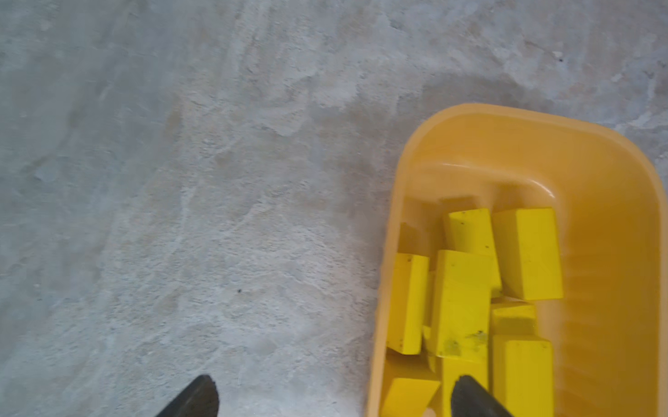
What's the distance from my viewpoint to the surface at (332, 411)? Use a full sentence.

The surface at (332, 411) appears at a camera distance of 214 mm.

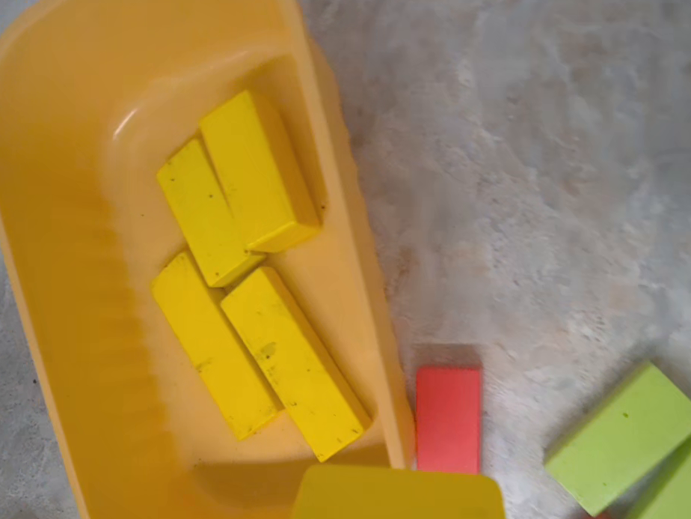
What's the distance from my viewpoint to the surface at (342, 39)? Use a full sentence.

The surface at (342, 39) appears at a camera distance of 254 mm.

